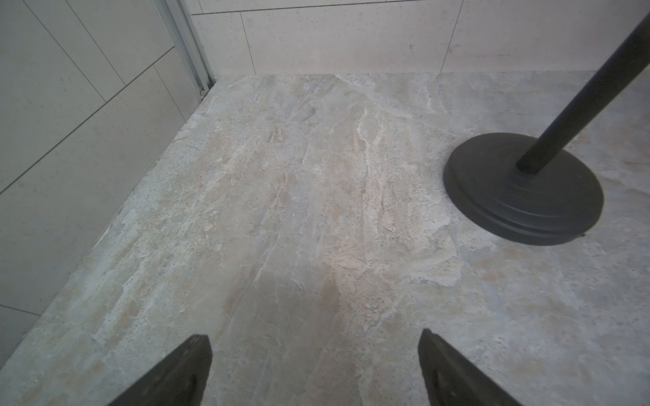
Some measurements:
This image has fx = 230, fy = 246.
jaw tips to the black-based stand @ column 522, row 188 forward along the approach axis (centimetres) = 10.9
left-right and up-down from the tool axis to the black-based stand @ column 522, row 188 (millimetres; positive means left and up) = -166, 23
